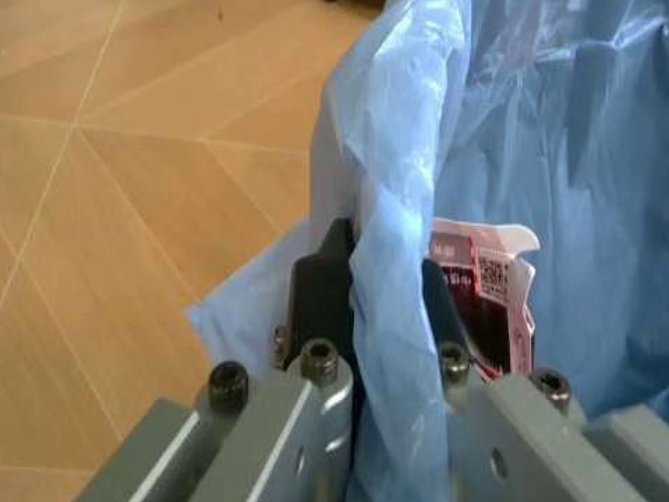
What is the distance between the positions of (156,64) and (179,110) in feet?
0.344

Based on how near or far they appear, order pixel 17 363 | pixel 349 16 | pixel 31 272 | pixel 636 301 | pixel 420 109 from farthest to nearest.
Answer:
pixel 349 16
pixel 31 272
pixel 17 363
pixel 636 301
pixel 420 109

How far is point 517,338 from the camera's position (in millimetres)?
156

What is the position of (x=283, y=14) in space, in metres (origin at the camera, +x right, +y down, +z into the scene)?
(-0.103, -0.363, 0.921)

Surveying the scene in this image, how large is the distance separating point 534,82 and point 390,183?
0.322 feet

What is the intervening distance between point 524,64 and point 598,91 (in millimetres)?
27

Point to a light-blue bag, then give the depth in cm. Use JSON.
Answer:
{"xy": [574, 119], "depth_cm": 16.8}

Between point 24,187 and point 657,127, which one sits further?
point 24,187

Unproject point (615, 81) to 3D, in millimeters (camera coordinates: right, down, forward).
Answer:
(98, -44, 158)

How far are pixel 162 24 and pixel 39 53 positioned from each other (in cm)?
21.1

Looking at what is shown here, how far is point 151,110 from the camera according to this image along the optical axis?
2.385 ft

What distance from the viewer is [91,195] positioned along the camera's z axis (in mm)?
629

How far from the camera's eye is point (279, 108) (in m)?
0.777

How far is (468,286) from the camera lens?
6.46 inches

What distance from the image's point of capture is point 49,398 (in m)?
0.489

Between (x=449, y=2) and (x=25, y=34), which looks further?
(x=25, y=34)

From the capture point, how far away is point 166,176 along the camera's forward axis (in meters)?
0.665

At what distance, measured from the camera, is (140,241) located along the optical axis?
0.604 m
